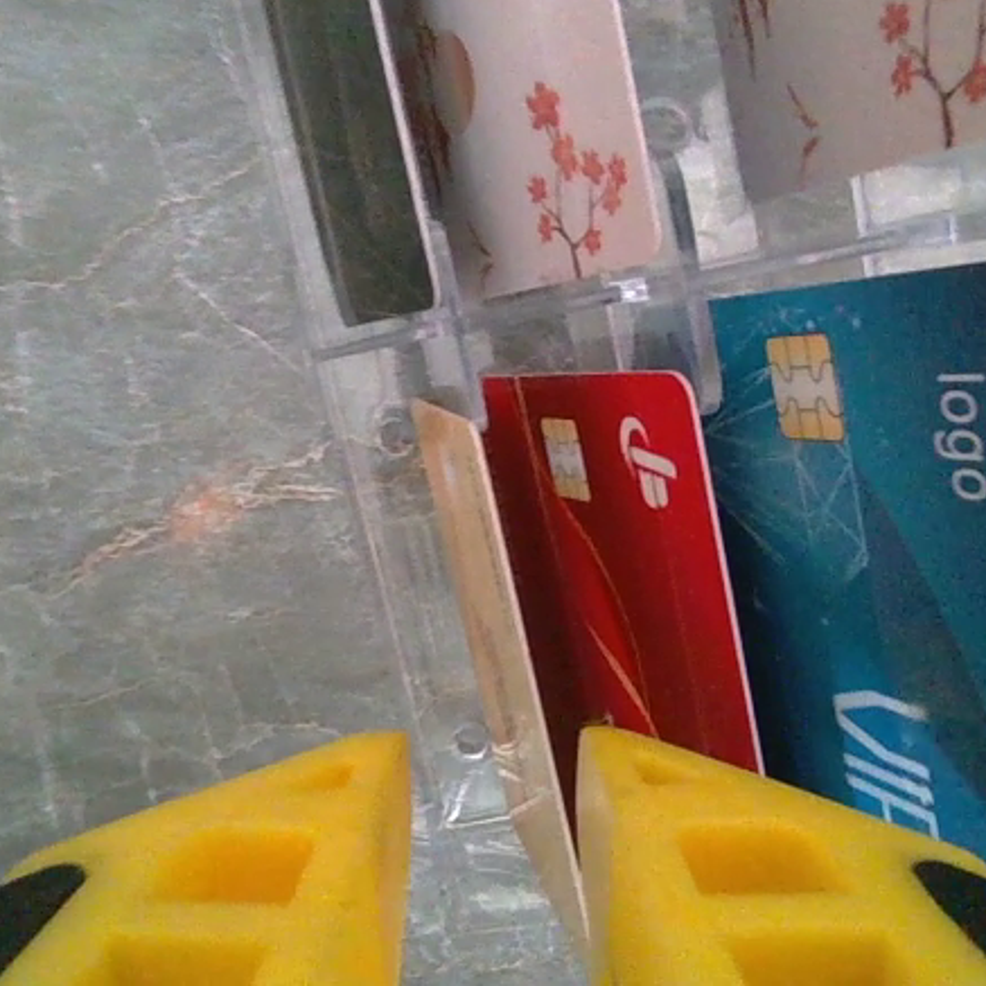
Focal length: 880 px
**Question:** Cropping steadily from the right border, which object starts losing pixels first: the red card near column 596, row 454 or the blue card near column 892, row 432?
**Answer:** The blue card

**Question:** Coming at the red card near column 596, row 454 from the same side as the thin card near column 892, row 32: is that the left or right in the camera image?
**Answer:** Right

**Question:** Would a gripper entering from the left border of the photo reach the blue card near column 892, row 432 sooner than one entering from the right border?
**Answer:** No

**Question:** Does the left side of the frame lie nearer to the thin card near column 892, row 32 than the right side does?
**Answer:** No

